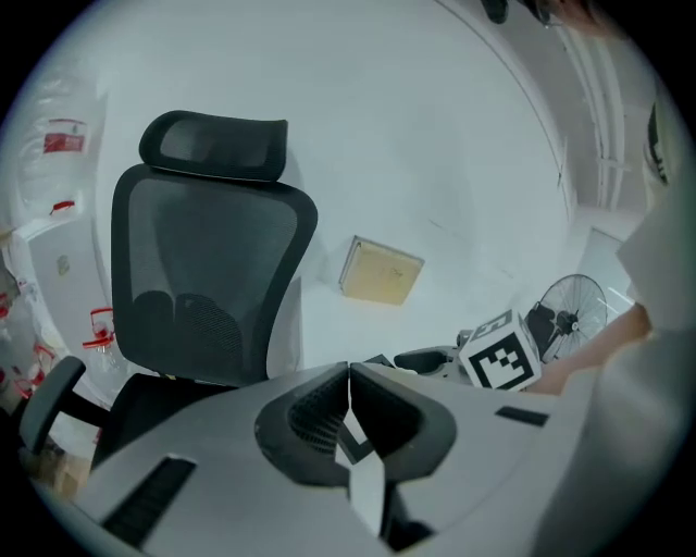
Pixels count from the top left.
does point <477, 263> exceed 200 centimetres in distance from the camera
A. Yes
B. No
B. No
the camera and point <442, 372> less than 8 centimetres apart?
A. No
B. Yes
A. No
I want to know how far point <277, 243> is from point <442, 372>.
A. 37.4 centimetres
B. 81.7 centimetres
A. 37.4 centimetres
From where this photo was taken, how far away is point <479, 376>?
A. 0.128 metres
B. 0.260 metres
A. 0.128 metres
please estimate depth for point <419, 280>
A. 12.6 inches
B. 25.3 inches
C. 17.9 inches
B. 25.3 inches
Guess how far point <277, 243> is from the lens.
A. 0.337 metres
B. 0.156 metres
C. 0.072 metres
A. 0.337 metres
